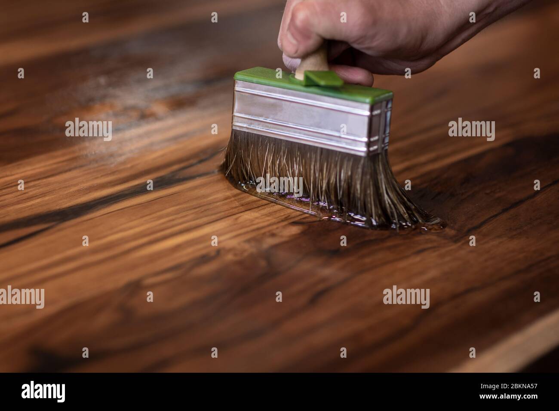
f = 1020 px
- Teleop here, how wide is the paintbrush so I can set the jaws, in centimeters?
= 8.4
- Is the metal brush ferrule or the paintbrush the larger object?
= paintbrush
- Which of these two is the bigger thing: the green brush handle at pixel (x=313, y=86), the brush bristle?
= brush bristle
